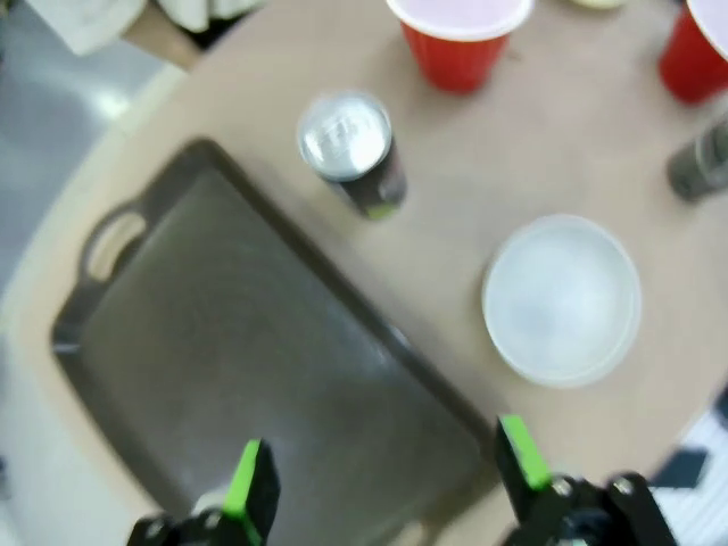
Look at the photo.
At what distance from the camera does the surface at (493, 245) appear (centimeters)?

30.4

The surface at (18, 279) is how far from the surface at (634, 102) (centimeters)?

211.9

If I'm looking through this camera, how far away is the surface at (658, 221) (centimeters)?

28.2

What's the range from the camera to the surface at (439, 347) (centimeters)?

30.8

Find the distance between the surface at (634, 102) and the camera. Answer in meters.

0.287

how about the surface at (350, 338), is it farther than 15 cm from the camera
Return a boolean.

true

